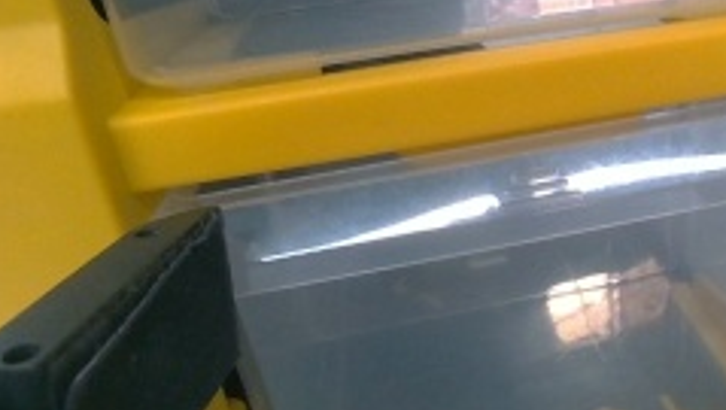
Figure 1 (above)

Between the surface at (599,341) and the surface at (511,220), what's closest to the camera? surface at (511,220)
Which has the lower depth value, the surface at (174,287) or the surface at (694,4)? surface at (174,287)
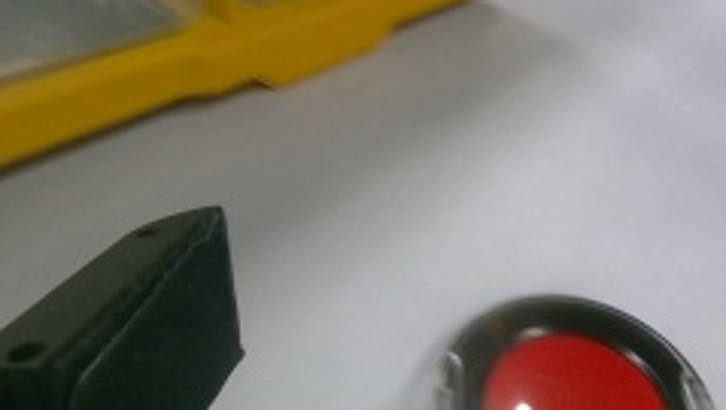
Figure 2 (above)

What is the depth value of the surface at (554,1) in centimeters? 30.4
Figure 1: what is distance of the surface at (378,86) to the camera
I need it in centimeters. 9.5
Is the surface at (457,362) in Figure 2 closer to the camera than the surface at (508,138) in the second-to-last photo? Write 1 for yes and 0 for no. 0
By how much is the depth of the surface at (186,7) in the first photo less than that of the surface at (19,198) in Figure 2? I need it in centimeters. 8.9
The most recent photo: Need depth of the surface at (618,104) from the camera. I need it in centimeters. 24.1
